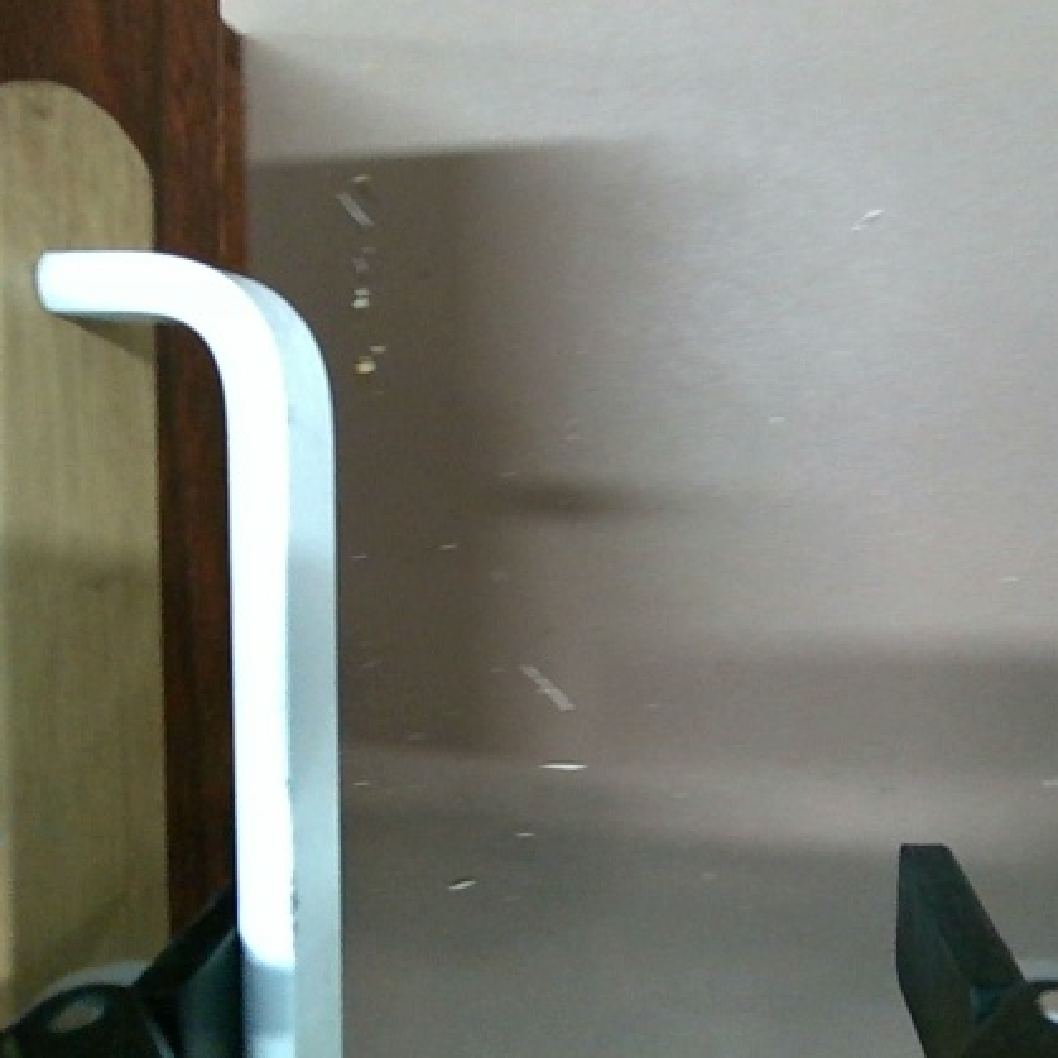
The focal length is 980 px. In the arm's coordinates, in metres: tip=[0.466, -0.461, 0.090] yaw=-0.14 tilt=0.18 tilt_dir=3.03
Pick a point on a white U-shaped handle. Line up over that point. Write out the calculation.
White U-shaped handle: pixel (273, 372)
Spot straight below the gripper: (707, 701)
Offset right in the picture ~ -0.027 m
Offset up in the picture ~ 0.083 m
Picture right, in the arm's axes = (cos(yaw), sin(yaw)) = (cos(-0.14), sin(-0.14)) = (0.990, -0.140)
Picture up, in the arm's axes = (-sin(yaw), cos(yaw)) = (0.140, 0.990)
Move = offset right * picture right + offset up * picture up = -0.027 * (0.990, -0.140) + 0.083 * (0.140, 0.990) = (-0.015, 0.086) m
Target = tip + move = (0.466, -0.461) + (-0.015, 0.086) = (0.451, -0.375) m
Distance to move = sqrt((-0.015)**2 + 0.086**2) = 0.087 m
Lined up before the move (within 0.02 m)? 0.087 >= 0.02, so no
